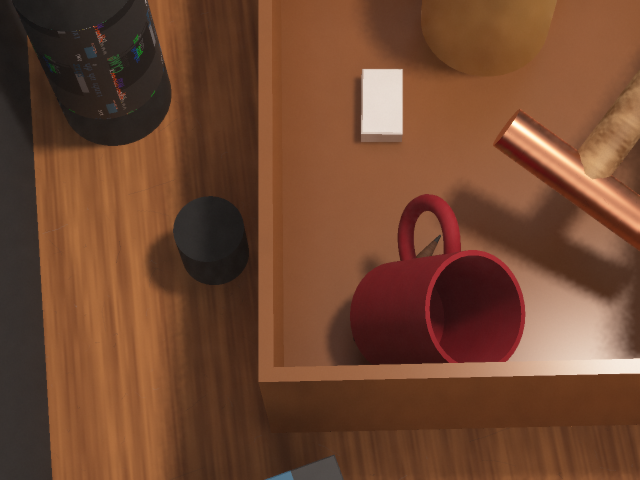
Prompt: How distant is the spot at pixel (638, 343) from the cylinder at (211, 240)? (in mm) A rough figure will do. Spell it out.
Response: two hundred seventy-six millimetres

Prompt: distance camera the block at (381, 105)
(in mm) A rough figure will do. Spell it out.
Response: eight hundred fifty-three millimetres

Prompt: Taking 2000 millimetres as the threshold, is the mug at (459, 301) beyond it from the camera?
Response: no

Prompt: From where this photo was taken, how far away is the cylinder at (211, 240)? (in mm) A rough figure will do. Spell it out.
Response: seven hundred ninety-two millimetres

Prompt: Distance between the mug at (459, 301) and the spot at pixel (556, 69) please
(in mm) A rough figure will do. Spell it out.
Response: one hundred ninety-four millimetres

Prompt: Compute the depth of the spot at pixel (319, 400) in camera coordinates. (in mm) A rough figure will do. Spell it out.
Response: seven hundred seventeen millimetres

